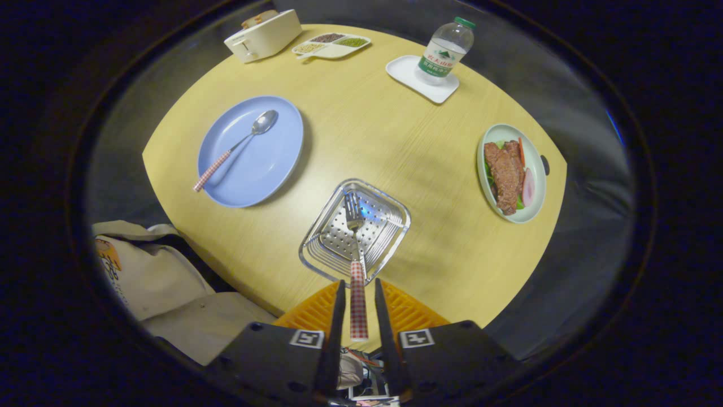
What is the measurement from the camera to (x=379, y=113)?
0.864 feet

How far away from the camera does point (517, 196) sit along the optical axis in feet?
0.76

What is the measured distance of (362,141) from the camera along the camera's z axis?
26.6 cm

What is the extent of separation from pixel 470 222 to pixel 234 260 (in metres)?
0.42

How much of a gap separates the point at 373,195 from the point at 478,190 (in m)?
0.18

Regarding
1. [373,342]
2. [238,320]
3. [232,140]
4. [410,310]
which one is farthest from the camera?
[373,342]

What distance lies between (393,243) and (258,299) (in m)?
0.28

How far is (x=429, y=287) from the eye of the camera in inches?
10.93

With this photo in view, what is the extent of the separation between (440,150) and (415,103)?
106mm

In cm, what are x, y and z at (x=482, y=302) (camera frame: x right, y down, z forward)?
(24.5, 22.0, 28.5)

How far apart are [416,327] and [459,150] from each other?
29.9cm

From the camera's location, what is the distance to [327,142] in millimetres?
265

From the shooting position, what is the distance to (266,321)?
21.8 centimetres

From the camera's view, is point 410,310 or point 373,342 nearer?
point 410,310

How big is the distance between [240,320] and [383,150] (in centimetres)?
37.6

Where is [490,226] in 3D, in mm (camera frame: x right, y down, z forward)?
(224, 33, 275)

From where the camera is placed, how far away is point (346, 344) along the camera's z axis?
0.890 feet

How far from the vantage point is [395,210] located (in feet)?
0.86

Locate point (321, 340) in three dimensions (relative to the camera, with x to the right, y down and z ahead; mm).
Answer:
(-19, 65, 61)

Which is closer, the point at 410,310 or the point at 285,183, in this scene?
the point at 410,310

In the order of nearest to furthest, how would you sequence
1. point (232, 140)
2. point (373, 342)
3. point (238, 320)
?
point (238, 320) → point (232, 140) → point (373, 342)

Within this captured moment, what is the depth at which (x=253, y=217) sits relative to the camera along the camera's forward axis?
26.3 cm
